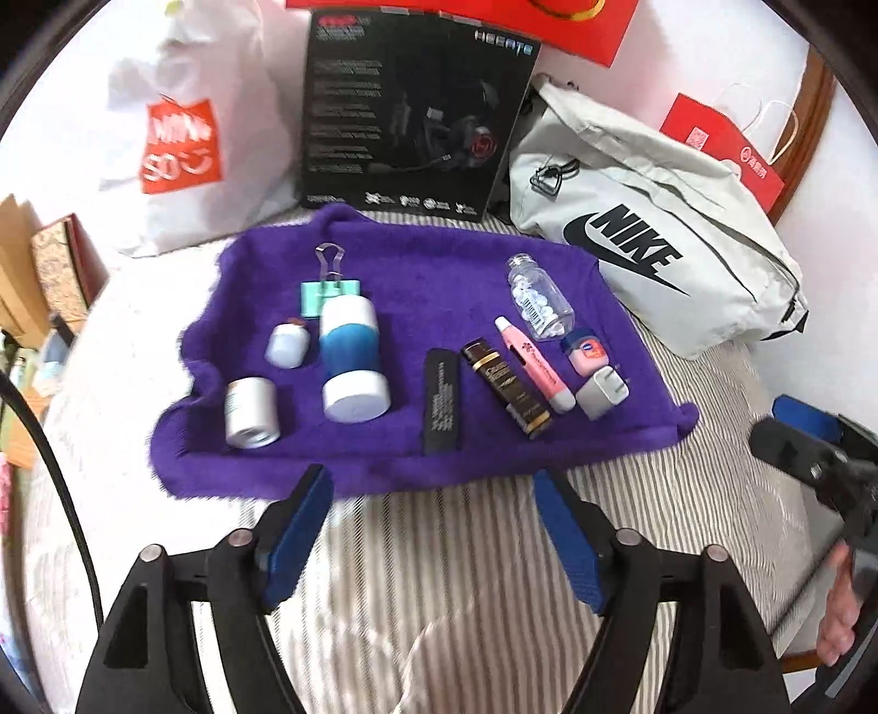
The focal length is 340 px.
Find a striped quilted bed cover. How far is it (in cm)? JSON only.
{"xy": [467, 577], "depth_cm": 16.6}
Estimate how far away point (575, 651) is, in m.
0.14
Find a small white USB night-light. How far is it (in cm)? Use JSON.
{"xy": [287, 345], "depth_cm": 20.0}
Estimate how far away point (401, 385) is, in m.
0.22
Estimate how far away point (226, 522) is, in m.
0.16
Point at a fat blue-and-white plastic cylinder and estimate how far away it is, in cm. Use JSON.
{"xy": [353, 357], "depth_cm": 18.7}
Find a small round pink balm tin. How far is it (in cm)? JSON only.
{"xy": [586, 352], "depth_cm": 24.7}
